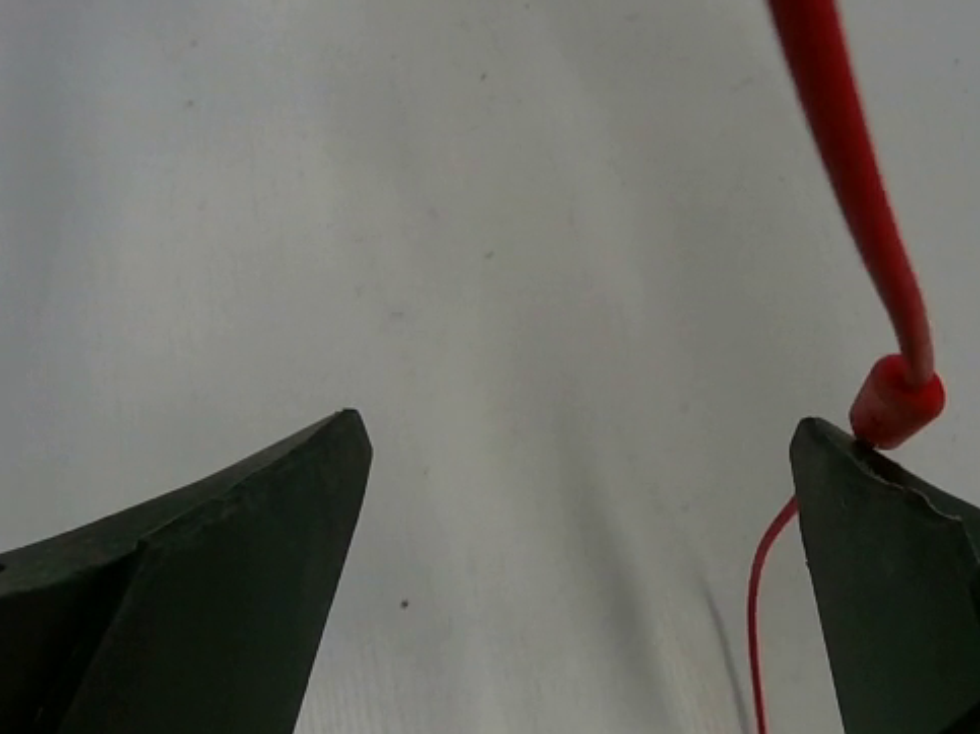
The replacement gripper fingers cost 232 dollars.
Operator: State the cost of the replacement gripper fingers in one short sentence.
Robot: The replacement gripper fingers cost 232 dollars.
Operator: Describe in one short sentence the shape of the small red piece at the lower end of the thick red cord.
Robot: It is a short, stubby cylinder.
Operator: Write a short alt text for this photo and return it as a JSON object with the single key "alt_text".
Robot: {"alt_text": "Two dark gripper fingers over a pale, slightly speckled surface, with a red cord on the right."}
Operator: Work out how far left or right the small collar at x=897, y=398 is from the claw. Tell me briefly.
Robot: Just about 5.0 centimeters to the right.
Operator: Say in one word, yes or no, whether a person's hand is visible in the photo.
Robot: No
